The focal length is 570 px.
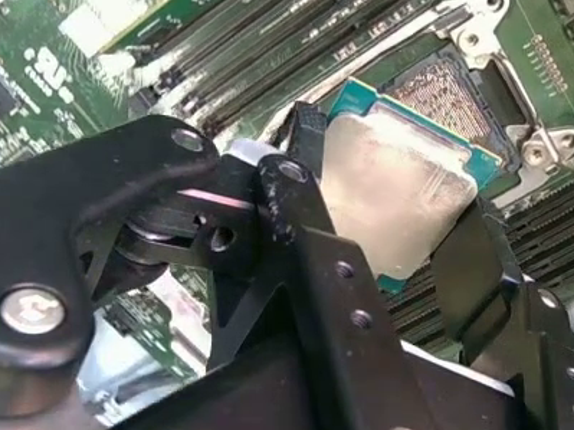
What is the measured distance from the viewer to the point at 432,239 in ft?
0.490

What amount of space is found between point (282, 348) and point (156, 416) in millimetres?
20

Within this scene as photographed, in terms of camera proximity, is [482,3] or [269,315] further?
[482,3]

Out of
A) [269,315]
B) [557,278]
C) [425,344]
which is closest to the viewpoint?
[269,315]

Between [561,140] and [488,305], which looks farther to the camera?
[561,140]

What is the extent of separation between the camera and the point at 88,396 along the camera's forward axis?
286mm

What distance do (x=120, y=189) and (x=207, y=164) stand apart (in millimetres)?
21

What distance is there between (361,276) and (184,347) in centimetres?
11.2

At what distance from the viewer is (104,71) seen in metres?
0.200

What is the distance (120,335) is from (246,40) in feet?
0.497

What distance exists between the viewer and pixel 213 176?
0.107 meters

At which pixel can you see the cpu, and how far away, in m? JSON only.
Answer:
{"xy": [399, 183], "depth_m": 0.141}

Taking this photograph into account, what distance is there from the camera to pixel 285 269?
0.089 metres

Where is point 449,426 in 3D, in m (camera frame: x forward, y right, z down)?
(0.076, 0.022, 0.029)

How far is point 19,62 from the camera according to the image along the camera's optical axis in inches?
7.97

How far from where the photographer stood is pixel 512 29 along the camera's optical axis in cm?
17.8

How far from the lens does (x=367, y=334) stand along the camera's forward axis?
76 mm

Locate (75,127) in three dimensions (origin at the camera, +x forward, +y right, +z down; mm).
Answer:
(211, -74, -31)
